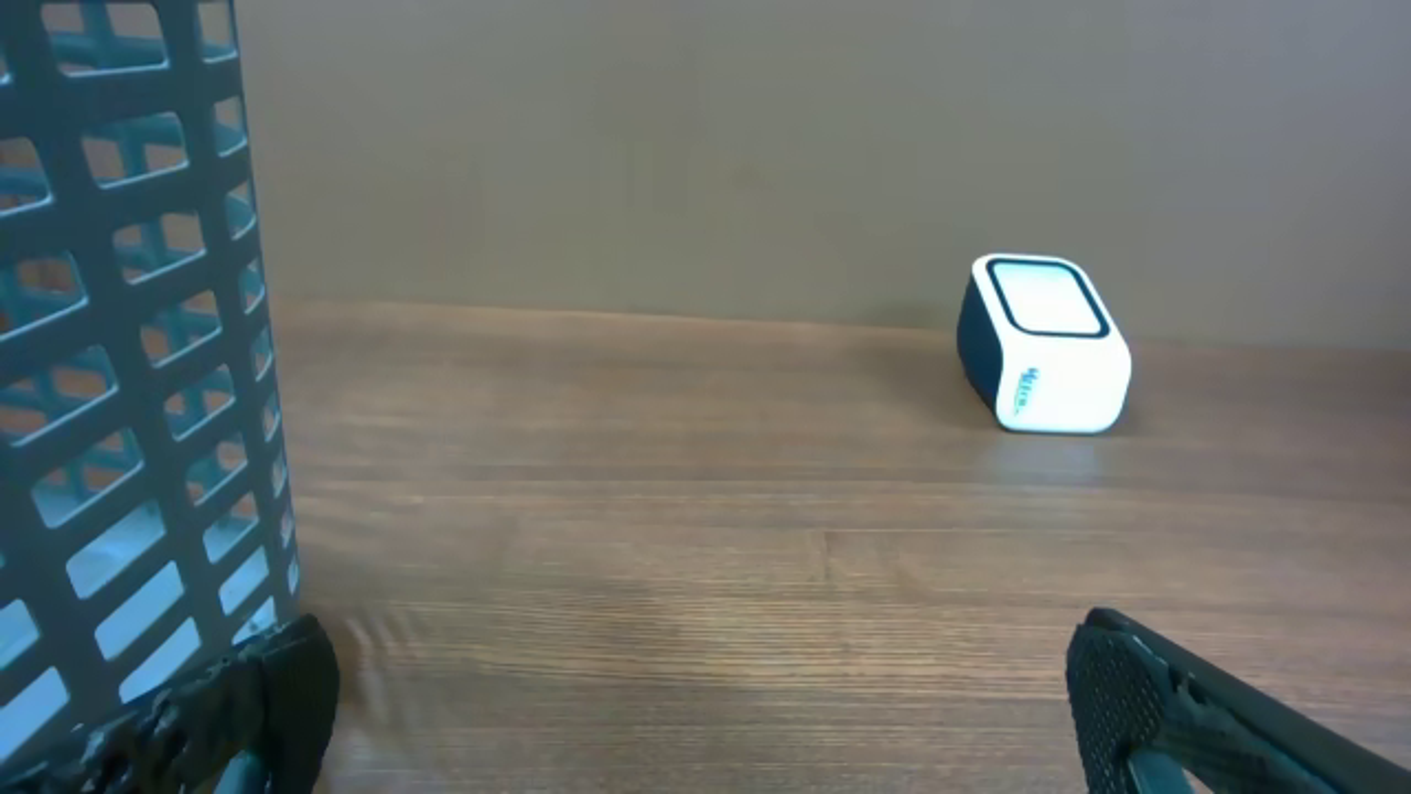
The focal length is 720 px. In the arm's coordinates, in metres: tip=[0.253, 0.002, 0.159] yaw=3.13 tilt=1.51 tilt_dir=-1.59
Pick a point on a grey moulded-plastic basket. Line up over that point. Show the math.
Grey moulded-plastic basket: at (148, 563)
Going straight down, the gripper lands: below the picture
Error right in the picture ≈ -0.146 m
Error up in the picture ≈ 0.077 m
Picture right, in the arm's axes = (cos(yaw), sin(yaw)) = (cos(3.13), sin(3.13)) = (-1.000, 0.012)
Picture up, in the arm's axes = (-sin(yaw), cos(yaw)) = (-0.012, -1.000)
Move = error right × picture right + error up × picture up = -0.146 × (-1.000, 0.012) + 0.077 × (-0.012, -1.000) = (0.145, -0.079) m
New position = tip + move = (0.253, 0.002) + (0.145, -0.079) = (0.398, -0.077) m
Length of the move = √(0.145² + (-0.079)²) = 0.165 m
Already lined up (within 0.02 m)? 0.165 ≥ 0.02, so no
